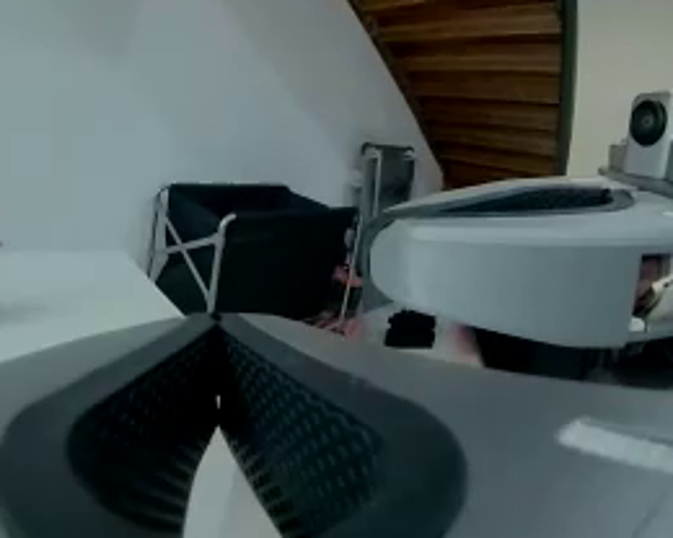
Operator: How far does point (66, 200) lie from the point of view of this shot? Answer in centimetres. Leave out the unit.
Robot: 130.3
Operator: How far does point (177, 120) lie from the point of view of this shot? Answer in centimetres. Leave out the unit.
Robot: 153.9
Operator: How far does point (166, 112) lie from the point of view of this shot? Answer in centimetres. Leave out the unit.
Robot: 148.4
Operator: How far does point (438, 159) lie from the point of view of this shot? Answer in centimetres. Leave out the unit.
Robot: 349.5
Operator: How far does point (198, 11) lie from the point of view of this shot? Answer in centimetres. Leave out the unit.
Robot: 139.5
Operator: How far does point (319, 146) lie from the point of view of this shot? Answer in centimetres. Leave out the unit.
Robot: 230.4
